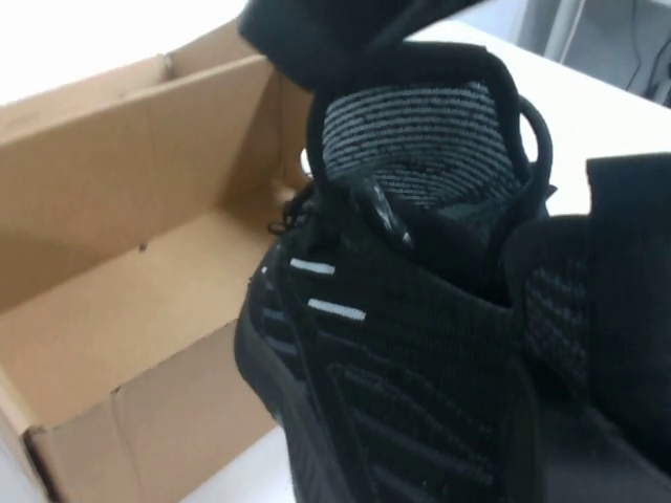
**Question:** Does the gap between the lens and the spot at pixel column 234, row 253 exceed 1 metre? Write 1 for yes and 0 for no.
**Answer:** 0

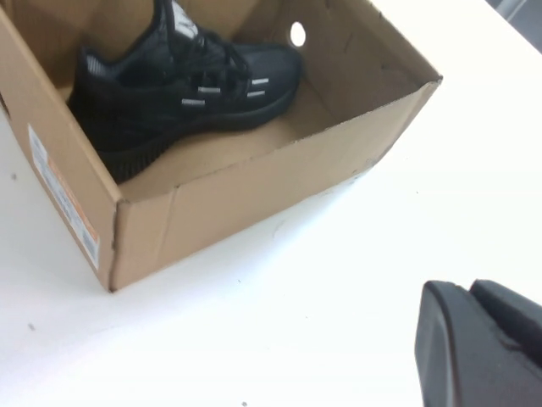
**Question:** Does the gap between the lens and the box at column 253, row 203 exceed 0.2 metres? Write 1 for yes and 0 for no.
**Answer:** 1

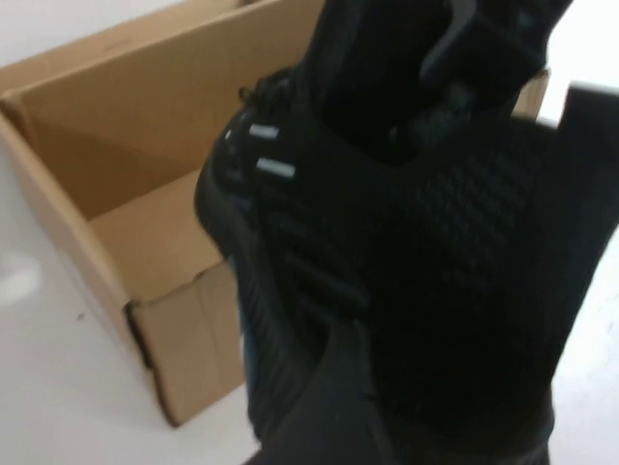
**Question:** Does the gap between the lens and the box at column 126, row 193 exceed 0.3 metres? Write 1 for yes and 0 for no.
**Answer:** 1

